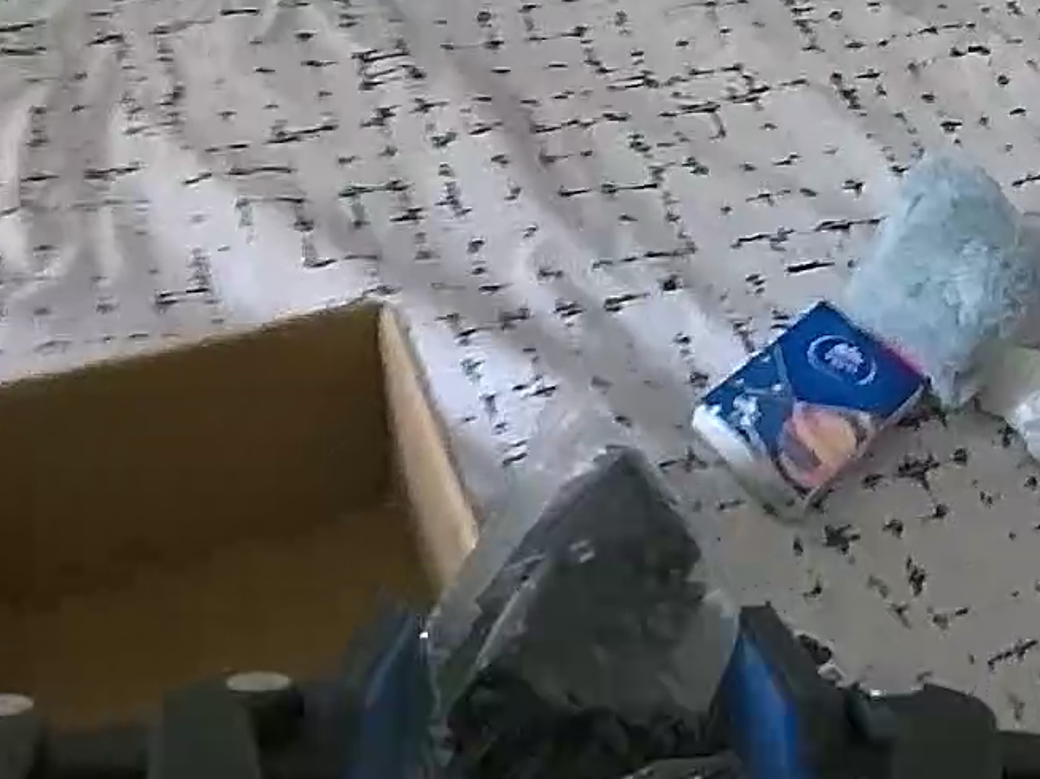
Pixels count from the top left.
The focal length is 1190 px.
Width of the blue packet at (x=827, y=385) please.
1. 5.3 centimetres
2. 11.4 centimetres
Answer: 1. 5.3 centimetres
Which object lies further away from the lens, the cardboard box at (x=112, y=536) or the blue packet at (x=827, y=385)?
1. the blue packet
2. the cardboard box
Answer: 1. the blue packet
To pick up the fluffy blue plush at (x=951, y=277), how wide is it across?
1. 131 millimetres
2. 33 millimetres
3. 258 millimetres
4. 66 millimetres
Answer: 4. 66 millimetres
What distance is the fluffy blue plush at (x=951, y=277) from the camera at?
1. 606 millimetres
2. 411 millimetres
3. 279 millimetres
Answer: 2. 411 millimetres
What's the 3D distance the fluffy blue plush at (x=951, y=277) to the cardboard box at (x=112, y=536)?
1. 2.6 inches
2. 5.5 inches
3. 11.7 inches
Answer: 3. 11.7 inches
